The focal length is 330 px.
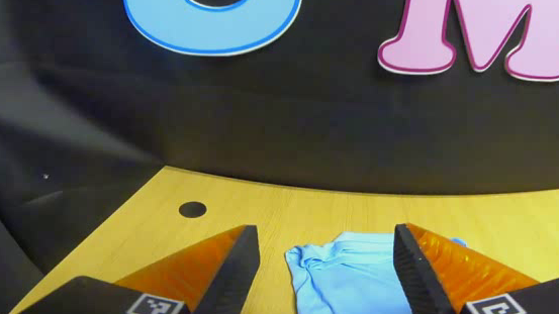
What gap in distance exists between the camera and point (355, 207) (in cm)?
61.9

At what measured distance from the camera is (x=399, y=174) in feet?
1.87

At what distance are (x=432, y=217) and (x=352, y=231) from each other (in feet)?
0.53

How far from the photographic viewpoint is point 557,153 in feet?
1.52

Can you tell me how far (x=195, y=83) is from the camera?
49.9 centimetres

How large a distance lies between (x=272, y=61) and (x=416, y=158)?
0.31 meters

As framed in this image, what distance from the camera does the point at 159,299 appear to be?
0.09 metres

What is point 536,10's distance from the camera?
30.8 cm

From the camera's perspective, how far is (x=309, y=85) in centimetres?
46.2

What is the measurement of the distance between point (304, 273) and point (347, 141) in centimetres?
25.5

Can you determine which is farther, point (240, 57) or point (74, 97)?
point (74, 97)

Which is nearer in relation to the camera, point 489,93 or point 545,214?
point 489,93

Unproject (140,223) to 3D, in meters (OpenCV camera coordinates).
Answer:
(-0.259, 0.152, 0.557)

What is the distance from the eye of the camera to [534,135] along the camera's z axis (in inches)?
17.60

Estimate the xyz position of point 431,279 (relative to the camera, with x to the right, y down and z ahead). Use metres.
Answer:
(0.050, 0.052, 0.098)

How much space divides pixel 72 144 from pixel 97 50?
0.28m

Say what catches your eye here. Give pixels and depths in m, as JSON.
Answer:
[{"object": "shirt", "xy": [350, 295], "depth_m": 0.415}, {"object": "table", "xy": [552, 234], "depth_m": 0.445}]

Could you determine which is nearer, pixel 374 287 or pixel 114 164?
pixel 374 287
